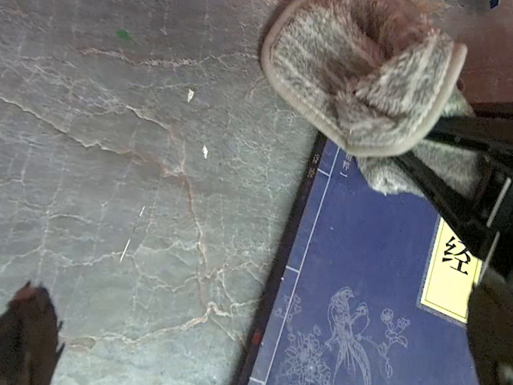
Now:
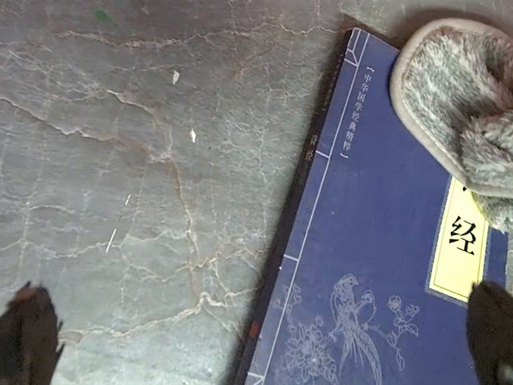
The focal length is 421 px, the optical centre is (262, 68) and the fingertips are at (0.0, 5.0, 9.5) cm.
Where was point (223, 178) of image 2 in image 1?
[231, 192]
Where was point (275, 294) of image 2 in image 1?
[276, 303]
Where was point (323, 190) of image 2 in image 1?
[323, 206]
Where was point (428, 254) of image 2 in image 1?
[421, 271]
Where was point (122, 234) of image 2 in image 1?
[136, 244]
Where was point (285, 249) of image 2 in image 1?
[287, 261]
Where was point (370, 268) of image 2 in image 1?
[366, 282]
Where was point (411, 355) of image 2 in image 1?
[399, 364]
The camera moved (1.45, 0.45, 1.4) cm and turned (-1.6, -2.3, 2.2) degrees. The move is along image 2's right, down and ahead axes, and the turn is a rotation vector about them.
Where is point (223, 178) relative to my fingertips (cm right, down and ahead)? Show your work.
Same point in image 1: (231, 192)
Lens distortion: small
Without the rotation = (231, 192) rotated by (1.6, 2.3, -2.2) degrees = (253, 180)
Shift in x = 253 − 223 = 30 px
Pixels from centre = 253 − 262 = -9 px
Depth = (focal length × move right − pixels from centre × move ahead) / shift = (421 × 1.45 − (-9) × 1.4) / 30 = (610.45 − (-12.6)) / 30 = 623.05 / 30 = 20.8 cm
Right of the camera ≈ -2.0 cm
Down from the camera ≈ 5.1 cm
From the fingertips = (right, down, depth) − fingertips = (-2.0, 5.1, 20.8) − (0.0, 5.0, 9.5) = (-2.0, 0.1, 11.3) cm
Would the fingertips close on that exact spot? no
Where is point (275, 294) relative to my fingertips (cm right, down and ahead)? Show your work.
Same point in image 1: (276, 303)
Lens distortion: small
Without the rotation = (276, 303) rotated by (1.6, 2.3, -2.2) degrees = (301, 287)
Shift in x = 301 − 275 = 26 px
Pixels from centre = 301 − 262 = 39 px
Depth = (focal length × move right − pixels from centre × move ahead) / shift = (421 × 1.45 − 39 × 1.4) / 26 = (610.45 − 54.6) / 26 = 555.85 / 26 = 21.4 cm
Right of the camera ≈ 0.6 cm
Down from the camera ≈ 10.9 cm
From the fingertips = (right, down, depth) − fingertips = (0.6, 10.9, 21.4) − (0.0, 5.0, 9.5) = (0.6, 5.9, 11.9) cm
Would the fingertips close on that exact spot? no
